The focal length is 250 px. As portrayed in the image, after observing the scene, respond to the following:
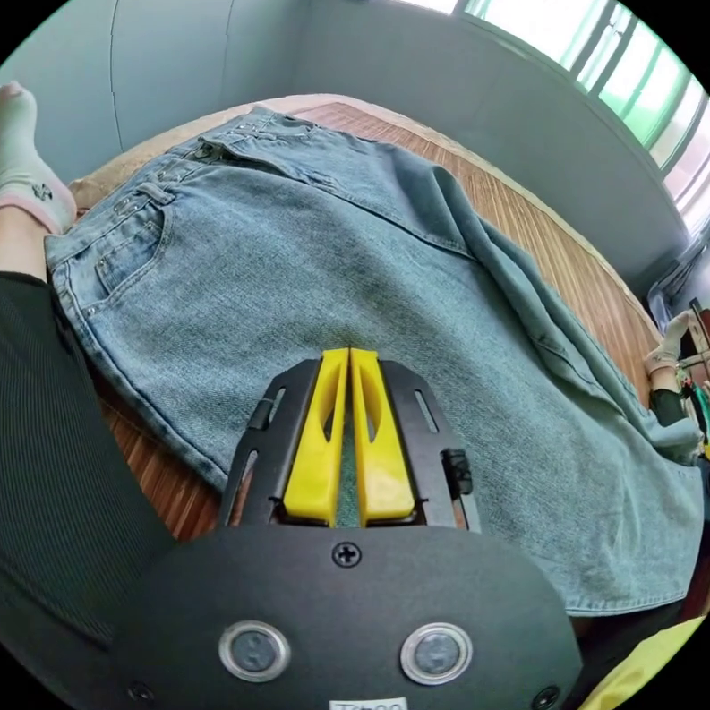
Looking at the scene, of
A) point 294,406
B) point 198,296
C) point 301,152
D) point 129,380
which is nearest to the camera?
point 294,406

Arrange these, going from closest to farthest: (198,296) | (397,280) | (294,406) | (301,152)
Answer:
(294,406) → (198,296) → (397,280) → (301,152)

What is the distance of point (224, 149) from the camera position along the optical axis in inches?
8.87

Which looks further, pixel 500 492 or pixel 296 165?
pixel 296 165

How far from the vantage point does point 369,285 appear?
0.687 ft

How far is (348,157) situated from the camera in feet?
1.10

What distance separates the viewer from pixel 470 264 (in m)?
0.27

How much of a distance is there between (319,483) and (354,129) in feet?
2.15

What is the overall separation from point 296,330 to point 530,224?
631 mm

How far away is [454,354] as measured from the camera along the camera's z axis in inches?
7.97

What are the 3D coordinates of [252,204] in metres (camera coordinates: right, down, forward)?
(-0.102, -0.153, 0.217)

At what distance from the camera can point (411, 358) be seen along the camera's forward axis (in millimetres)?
189

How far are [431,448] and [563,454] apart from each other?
0.22m

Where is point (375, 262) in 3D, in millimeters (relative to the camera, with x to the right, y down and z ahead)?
(19, -84, 222)

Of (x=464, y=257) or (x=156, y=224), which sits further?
(x=464, y=257)

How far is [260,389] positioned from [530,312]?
0.29 meters

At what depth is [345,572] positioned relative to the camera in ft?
0.14

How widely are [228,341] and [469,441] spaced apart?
7.38 inches

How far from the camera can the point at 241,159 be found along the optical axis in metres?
0.24

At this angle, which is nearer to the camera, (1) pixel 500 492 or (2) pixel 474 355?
(1) pixel 500 492

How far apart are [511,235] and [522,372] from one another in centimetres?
31.9

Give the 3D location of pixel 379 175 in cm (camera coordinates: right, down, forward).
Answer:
(3.9, -27.2, 32.8)

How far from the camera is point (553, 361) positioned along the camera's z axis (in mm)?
237
